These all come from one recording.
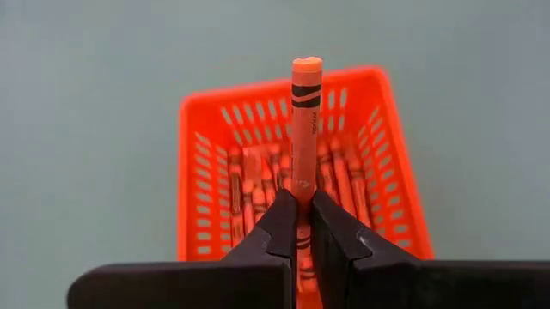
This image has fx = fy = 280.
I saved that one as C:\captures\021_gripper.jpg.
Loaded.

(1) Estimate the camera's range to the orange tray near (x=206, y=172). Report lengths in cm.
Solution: approx. 17 cm
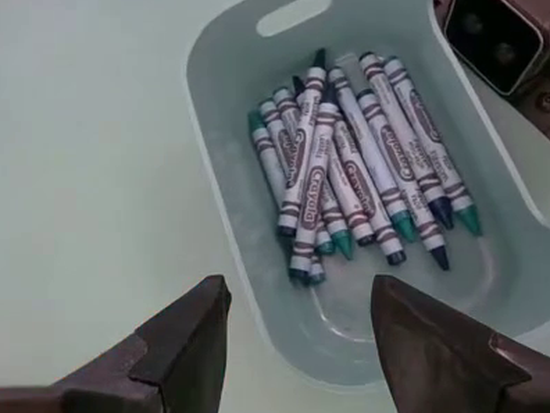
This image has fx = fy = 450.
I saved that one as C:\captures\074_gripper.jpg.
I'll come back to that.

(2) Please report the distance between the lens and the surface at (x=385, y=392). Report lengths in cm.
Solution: approx. 19 cm
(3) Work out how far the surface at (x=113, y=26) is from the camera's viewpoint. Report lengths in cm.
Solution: approx. 27 cm
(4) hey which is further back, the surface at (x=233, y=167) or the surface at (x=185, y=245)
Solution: the surface at (x=185, y=245)
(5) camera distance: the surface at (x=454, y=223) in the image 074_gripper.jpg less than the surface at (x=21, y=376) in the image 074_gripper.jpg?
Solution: yep
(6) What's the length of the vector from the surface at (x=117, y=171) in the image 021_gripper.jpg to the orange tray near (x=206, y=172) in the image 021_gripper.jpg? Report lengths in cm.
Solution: approx. 10 cm
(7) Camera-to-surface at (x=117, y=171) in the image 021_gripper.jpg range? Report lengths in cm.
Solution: approx. 21 cm
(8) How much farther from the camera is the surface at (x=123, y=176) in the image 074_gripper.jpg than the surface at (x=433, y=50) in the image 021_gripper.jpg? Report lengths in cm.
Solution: 4 cm
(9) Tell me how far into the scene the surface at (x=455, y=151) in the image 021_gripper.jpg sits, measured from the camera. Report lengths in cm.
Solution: approx. 18 cm
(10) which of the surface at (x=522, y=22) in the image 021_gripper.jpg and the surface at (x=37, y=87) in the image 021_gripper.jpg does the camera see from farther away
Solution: the surface at (x=37, y=87) in the image 021_gripper.jpg
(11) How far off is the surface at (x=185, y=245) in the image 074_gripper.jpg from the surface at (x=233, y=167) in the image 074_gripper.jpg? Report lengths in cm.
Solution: approx. 6 cm
